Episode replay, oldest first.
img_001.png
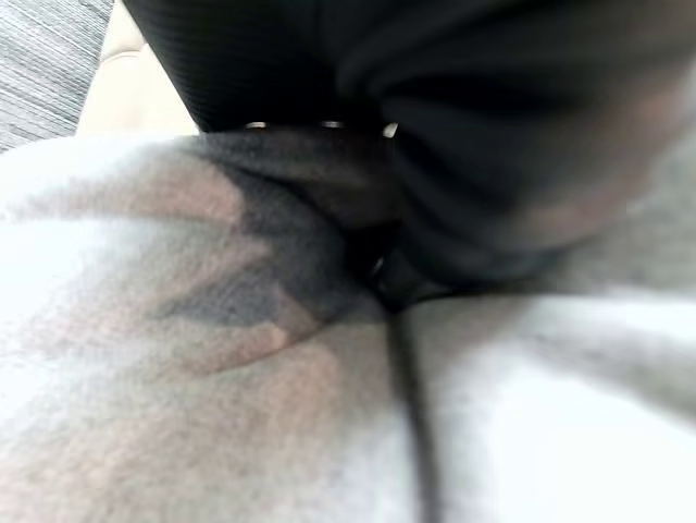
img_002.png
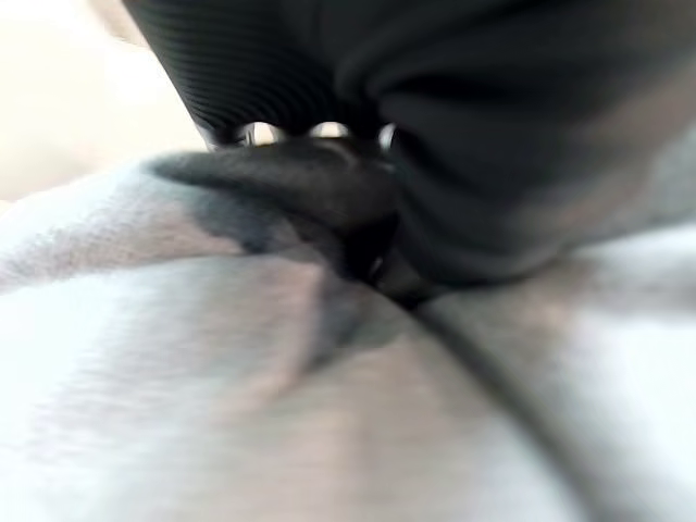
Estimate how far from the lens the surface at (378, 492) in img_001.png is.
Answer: 3 in
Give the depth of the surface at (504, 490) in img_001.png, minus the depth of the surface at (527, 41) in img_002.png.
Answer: 1 in
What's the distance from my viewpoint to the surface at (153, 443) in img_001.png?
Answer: 3 in
